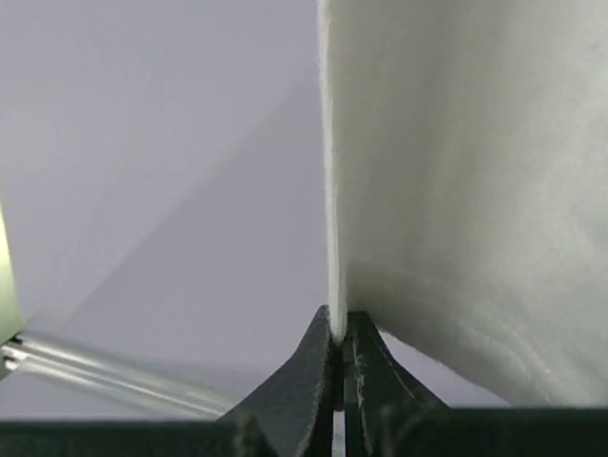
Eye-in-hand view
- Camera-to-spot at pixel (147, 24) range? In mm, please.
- Depth: 452 mm.
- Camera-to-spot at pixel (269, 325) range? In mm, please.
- Depth: 539 mm.
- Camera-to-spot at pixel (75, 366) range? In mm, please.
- Depth: 637 mm.
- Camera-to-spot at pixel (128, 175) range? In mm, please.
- Depth: 519 mm.
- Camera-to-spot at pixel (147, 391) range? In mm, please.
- Depth: 612 mm.
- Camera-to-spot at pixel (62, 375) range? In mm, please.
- Depth: 635 mm.
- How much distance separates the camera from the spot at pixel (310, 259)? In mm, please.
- I'd estimate 493 mm.
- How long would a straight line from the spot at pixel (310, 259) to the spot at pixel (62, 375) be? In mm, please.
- Around 321 mm.
